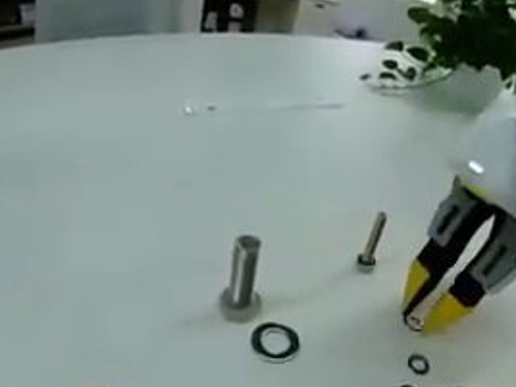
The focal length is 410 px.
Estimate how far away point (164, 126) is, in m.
0.558
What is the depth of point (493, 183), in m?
0.217
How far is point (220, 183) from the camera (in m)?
0.458
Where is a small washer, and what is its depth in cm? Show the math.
Location: (264, 330)
Endpoints: (253, 332), (296, 353)
Apparent size = √((296 − 253)² + (353 − 332)²) = 48 px
Physical size ≈ 3.6 cm
Depth = focal length × physical size ÷ apparent size = 410 × 3.6 ÷ 48 = 30.8 cm
